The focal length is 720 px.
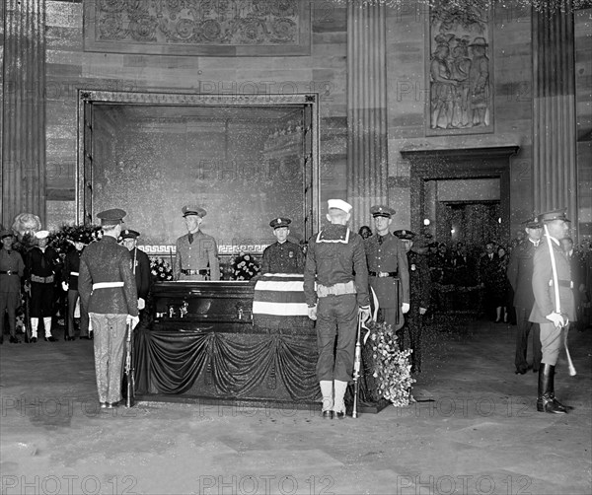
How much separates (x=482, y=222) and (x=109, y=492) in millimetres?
16649

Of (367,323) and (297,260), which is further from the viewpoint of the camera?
(297,260)

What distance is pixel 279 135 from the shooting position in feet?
46.3

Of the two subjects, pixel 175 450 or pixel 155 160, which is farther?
pixel 155 160

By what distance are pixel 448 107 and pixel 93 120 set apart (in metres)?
6.82

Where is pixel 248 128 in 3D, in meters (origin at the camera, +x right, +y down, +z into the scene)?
(-0.94, -2.34, 14.09)

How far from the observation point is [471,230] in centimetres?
1947

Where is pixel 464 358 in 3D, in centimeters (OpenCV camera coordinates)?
(213, 140, 905)

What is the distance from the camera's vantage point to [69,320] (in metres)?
10.9

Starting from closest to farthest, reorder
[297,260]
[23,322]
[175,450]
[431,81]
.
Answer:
[175,450], [297,260], [23,322], [431,81]

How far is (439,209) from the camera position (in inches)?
749

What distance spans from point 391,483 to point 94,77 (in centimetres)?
1149

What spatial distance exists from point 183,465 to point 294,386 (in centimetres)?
189

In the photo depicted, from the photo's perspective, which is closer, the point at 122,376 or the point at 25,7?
the point at 122,376

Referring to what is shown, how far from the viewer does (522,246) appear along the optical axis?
8.70m

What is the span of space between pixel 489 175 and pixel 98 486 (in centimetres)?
1076

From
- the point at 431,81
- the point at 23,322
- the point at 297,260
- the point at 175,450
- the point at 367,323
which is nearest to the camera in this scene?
the point at 175,450

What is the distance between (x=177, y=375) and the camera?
666 cm

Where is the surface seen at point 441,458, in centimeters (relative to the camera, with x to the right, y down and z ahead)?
(97, 141, 479)

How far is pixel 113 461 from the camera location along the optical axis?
470 centimetres

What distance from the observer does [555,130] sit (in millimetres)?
12945

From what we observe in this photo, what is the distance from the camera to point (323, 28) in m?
14.2

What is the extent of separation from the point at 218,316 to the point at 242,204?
24.3ft
